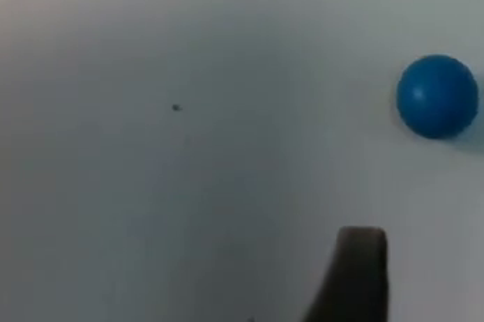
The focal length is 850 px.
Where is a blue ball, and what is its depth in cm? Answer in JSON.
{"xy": [437, 92], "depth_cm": 43.7}
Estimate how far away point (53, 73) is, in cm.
48.9
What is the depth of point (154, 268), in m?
0.445
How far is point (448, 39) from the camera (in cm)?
49.3
